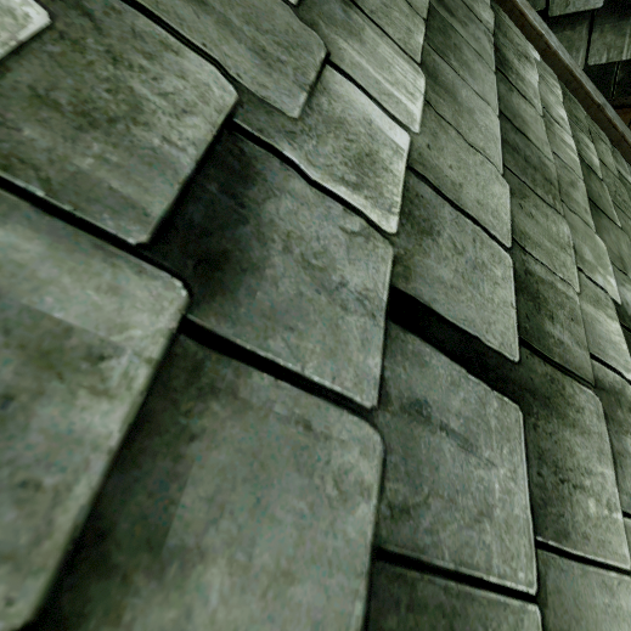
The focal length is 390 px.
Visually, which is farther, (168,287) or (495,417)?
(495,417)

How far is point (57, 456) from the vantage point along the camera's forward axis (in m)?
0.74

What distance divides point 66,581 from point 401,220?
1545mm

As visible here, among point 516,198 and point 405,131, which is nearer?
point 405,131

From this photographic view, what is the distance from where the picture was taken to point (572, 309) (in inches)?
94.7

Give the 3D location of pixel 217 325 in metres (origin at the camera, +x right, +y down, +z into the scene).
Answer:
(-0.26, 0.02, 1.02)

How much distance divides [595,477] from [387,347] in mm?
1346

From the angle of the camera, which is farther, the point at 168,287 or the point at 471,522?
the point at 471,522

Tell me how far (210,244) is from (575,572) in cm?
181

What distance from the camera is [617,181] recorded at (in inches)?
179

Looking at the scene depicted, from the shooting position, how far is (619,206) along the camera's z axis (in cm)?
420

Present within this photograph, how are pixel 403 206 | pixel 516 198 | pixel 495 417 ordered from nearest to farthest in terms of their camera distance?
pixel 495 417
pixel 403 206
pixel 516 198

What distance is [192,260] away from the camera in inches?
40.9

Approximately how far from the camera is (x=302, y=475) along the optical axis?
101cm

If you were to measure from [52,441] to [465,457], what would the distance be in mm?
1240

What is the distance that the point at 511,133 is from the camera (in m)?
2.97

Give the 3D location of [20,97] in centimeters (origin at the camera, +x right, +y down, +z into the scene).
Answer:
(-72, -53, 93)

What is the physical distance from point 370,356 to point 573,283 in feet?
6.70

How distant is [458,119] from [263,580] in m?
2.63

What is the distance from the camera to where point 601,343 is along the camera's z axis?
2.51 metres

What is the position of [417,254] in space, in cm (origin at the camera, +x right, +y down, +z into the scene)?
(44, -26, 166)

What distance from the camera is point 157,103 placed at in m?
1.14

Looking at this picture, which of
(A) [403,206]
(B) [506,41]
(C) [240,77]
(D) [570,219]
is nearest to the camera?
(C) [240,77]
